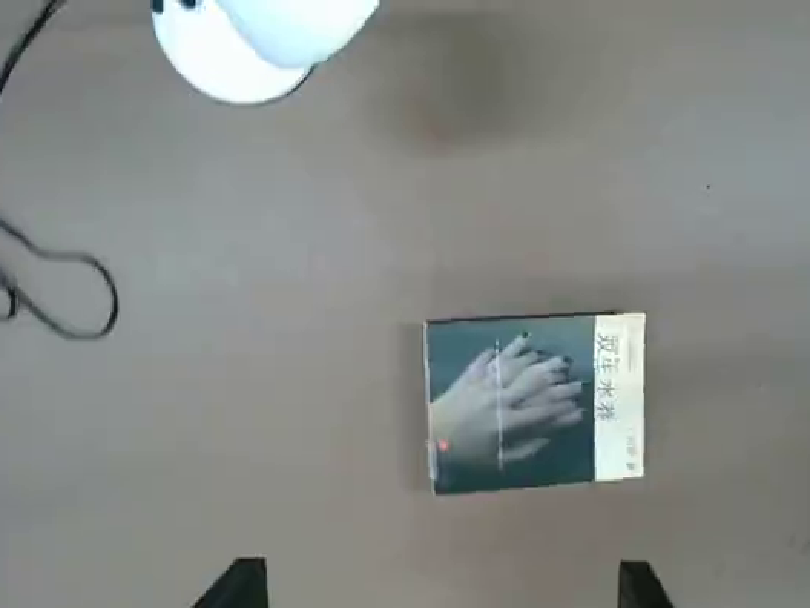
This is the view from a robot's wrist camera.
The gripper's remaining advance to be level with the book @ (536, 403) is 410 millimeters.
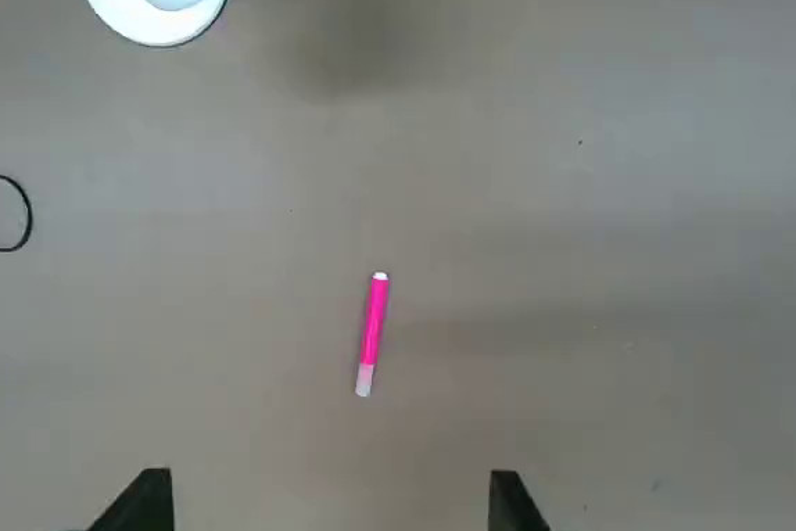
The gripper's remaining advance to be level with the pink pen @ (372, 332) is 403 millimeters.
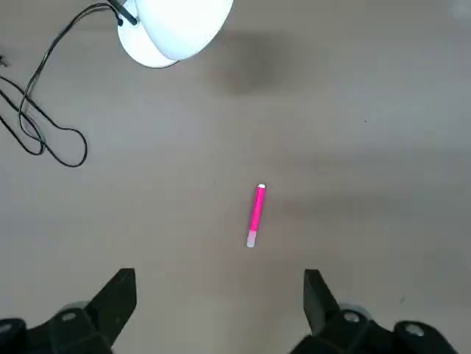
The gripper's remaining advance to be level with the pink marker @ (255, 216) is 419 millimeters.
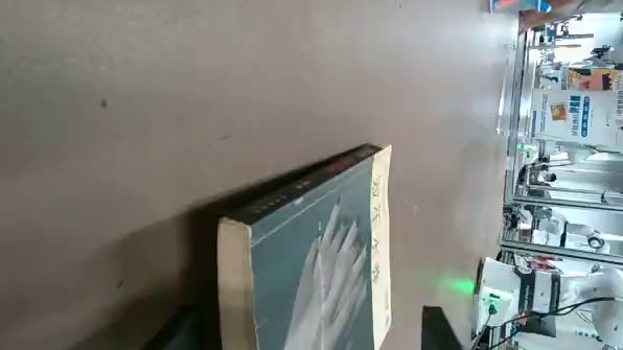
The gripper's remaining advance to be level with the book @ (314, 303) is 44 millimeters.
